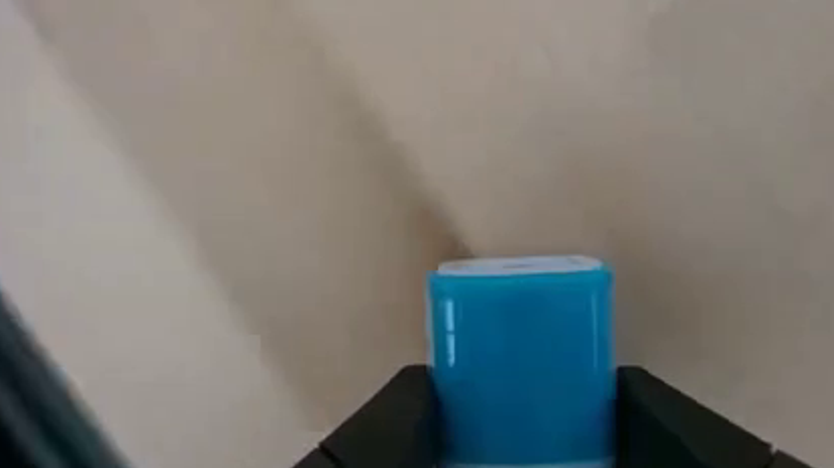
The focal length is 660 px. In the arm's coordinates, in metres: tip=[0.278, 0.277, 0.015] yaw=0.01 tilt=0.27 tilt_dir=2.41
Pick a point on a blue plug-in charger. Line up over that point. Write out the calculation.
Blue plug-in charger: pixel (517, 378)
Going straight down, the gripper lands at: (524, 392)
Gap right in the image ~ 0.001 m
Gap up in the image ~ 0.007 m
Image right, in the arm's axes = (cos(yaw), sin(yaw)) = (cos(0.01), sin(0.01)) = (1.000, 0.010)
Image up, in the arm's axes = (-sin(yaw), cos(yaw)) = (-0.010, 1.000)
Move = gap right * image right + gap up * image up = 0.001 * (1.000, 0.010) + 0.007 * (-0.010, 1.000) = (0.001, 0.007) m
Target = tip + move = (0.278, 0.277) + (0.001, 0.007) = (0.279, 0.284) m
Length of the move = sqrt(0.001**2 + 0.007**2) = 0.007 m
Lined up already (within 0.02 m)? 0.007 < 0.02, so yes
